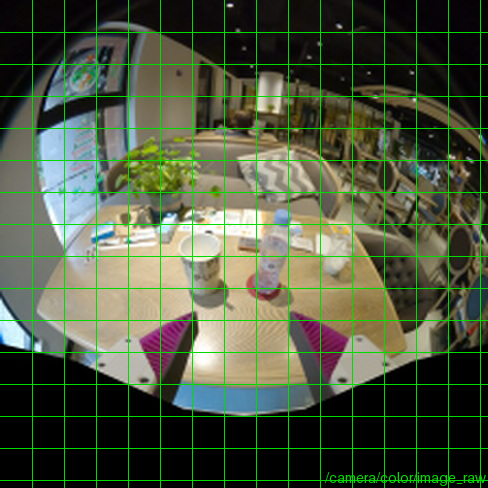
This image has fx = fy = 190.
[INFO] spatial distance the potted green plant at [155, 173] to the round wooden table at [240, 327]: 53.7 cm.
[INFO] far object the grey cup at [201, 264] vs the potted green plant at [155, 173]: The potted green plant.
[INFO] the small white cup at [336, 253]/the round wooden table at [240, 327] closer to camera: The round wooden table.
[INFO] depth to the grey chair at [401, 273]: 74.2 cm.
